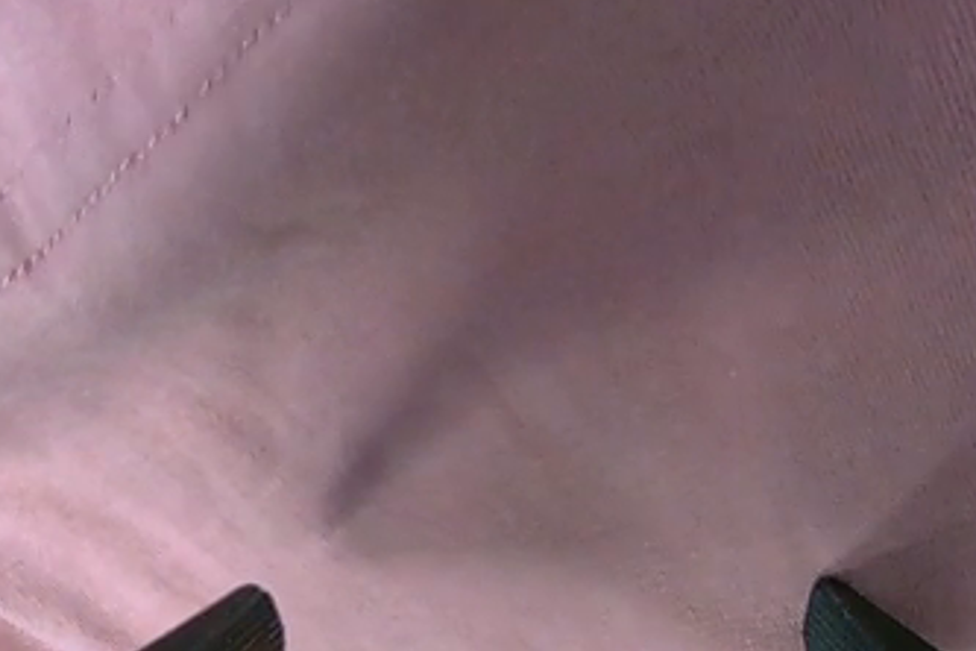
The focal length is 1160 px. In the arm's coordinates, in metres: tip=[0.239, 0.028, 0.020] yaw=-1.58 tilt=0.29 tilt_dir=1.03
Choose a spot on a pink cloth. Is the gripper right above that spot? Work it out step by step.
Pink cloth: pixel (546, 203)
Where the gripper would land: (547, 577)
Gap right in the picture ≈ 0.001 m
Gap up in the picture ≈ 0.056 m
Picture right, in the arm's axes = (cos(yaw), sin(yaw)) = (cos(-1.58), sin(-1.58)) = (-0.009, -1.000)
Picture up, in the arm's axes = (-sin(yaw), cos(yaw)) = (1.000, -0.009)
Move = gap right · picture right + gap up · picture up = 0.001 · (-0.009, -1.000) + 0.056 · (1.000, -0.009) = (0.056, -0.002) m
Target = tip + move = (0.239, 0.028) + (0.056, -0.002) = (0.295, 0.026) m
Distance to move = √(0.056² + (-0.002)²) = 0.056 m
Lined up (within 0.02 m)? 0.056 ≥ 0.02, so no
